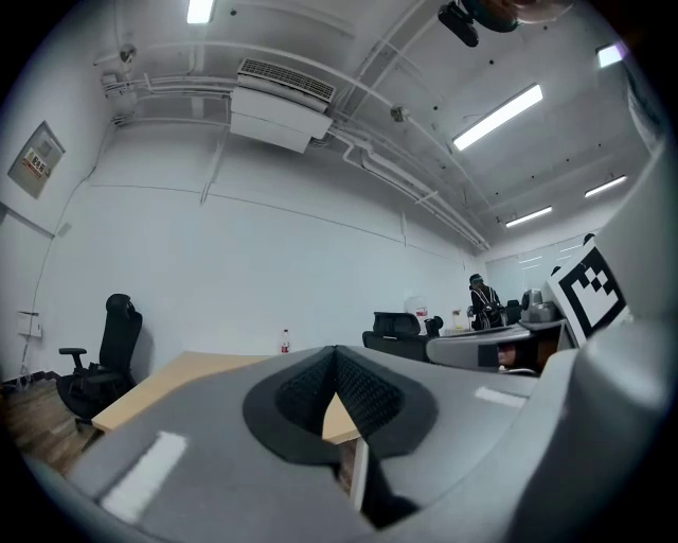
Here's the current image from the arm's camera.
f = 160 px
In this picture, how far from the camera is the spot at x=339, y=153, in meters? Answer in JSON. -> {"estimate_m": 2.134}
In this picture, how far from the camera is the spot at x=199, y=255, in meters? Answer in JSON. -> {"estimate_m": 1.103}
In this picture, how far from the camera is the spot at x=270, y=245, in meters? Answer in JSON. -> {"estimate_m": 1.433}
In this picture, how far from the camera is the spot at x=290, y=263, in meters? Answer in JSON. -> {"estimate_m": 1.495}
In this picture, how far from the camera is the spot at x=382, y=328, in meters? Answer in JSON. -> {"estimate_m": 1.100}
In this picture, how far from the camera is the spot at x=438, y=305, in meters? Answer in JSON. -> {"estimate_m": 2.622}
